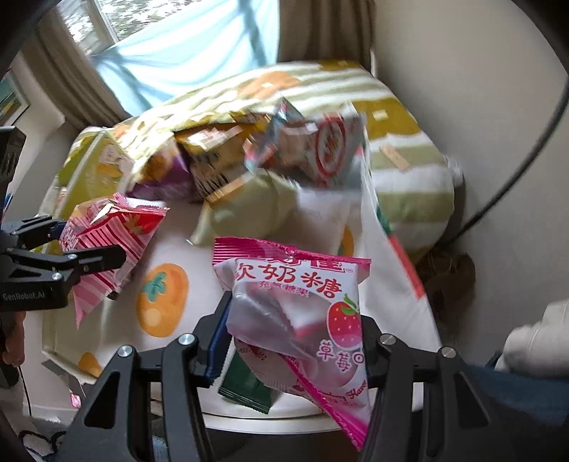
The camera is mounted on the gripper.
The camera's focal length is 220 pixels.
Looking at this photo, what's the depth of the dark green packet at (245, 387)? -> around 0.164 m
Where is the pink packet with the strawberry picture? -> It is between the black gripper fingers at the bottom of the view.
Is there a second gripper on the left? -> Yes, there is.
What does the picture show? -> Black robot grippers hold pink-and-white packets above a pale fruit-print surface with several other snack packets on it.
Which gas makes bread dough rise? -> Carbon dioxide
